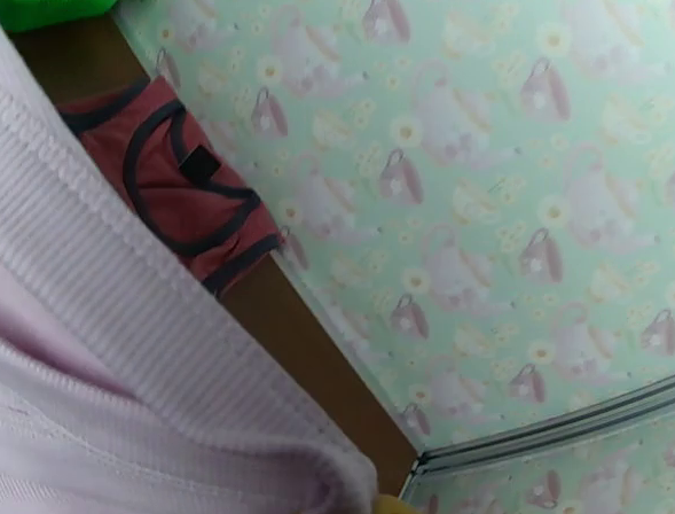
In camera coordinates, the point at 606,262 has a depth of 497 mm.
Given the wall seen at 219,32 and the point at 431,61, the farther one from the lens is the wall seen at 219,32.
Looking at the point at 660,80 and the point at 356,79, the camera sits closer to the point at 660,80.
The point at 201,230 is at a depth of 536 mm.
